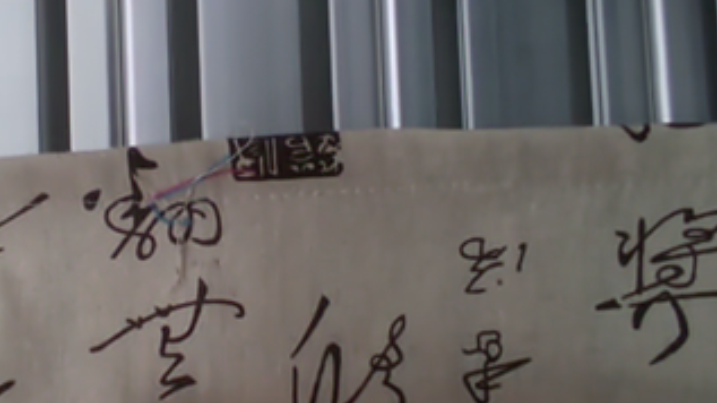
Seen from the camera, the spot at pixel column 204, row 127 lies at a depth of 30.6 cm.
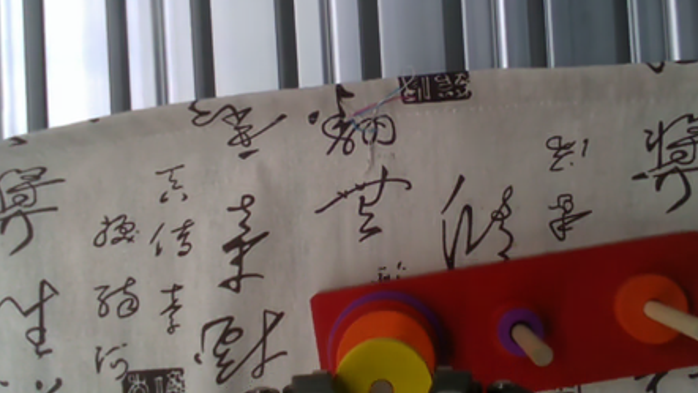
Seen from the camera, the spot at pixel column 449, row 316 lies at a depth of 32.2 cm.
